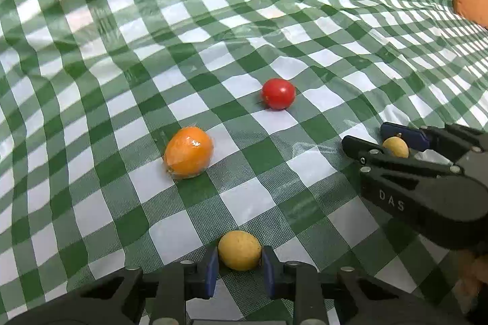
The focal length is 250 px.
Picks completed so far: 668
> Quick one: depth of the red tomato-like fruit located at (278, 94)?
8.2 inches
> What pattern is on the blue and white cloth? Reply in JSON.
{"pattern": "checked", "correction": "the cloth is green and white, not blue and white"}
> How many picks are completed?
668 picks
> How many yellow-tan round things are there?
Two
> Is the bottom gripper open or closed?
Partly open
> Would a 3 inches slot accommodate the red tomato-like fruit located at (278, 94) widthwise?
yes
